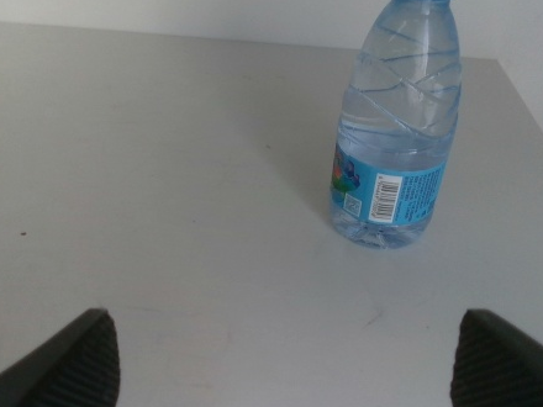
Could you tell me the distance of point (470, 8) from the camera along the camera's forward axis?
0.57 m

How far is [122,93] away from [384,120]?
29.6 cm

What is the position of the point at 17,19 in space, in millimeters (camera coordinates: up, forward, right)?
(209, 623, -287)

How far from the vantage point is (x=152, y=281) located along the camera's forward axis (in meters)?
0.31

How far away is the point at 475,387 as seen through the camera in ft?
0.36

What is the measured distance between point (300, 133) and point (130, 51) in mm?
236

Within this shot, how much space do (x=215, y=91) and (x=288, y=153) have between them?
0.408 feet

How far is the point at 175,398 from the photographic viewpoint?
9.98 inches

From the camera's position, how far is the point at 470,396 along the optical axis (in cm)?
11.1

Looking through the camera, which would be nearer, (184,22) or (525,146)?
(525,146)

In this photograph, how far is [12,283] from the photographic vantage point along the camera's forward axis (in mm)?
305

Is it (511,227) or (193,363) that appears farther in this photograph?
(511,227)

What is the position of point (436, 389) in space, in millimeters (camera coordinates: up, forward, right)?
(-88, 267, 78)

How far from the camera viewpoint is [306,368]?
0.27m

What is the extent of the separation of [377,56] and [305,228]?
124mm

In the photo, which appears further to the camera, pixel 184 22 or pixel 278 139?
pixel 184 22

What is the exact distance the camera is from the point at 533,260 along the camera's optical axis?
1.142ft
